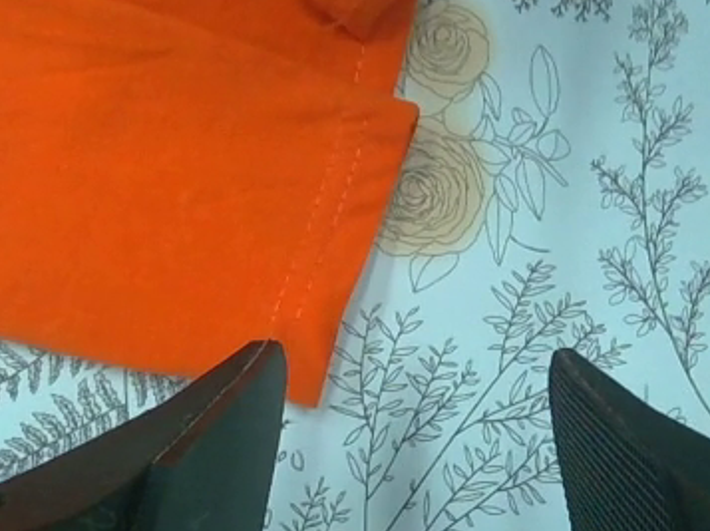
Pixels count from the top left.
In which direction and by how much should the end effector translate sideways to align with the fabric at (104, 12)? [inches]

Left 3.2 inches

fingertips to the fabric at (104, 12), forward component along the tool axis only? [inches]

Approx. 3.9 inches

